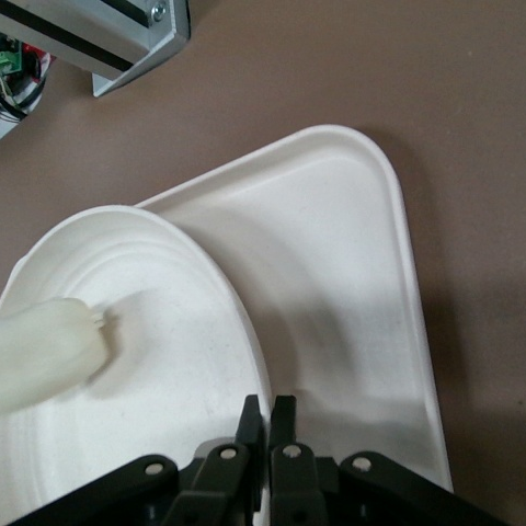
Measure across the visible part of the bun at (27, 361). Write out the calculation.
Physical span ≈ 4.3 cm
Edges: (11, 315), (42, 401)
Apparent span = sqrt((42 - 11)^2 + (401 - 315)^2) = 91 px
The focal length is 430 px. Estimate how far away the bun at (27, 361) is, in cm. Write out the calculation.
Distance = focal length * physical span / apparent span = 430 * 4.3 / 91 = 20.3 cm
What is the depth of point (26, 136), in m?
0.33
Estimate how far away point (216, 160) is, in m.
0.21
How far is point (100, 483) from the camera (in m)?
0.10
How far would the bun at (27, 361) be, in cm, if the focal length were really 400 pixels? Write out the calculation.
Distance = focal length * physical span / apparent span = 400 * 4.3 / 91 = 18.9 cm
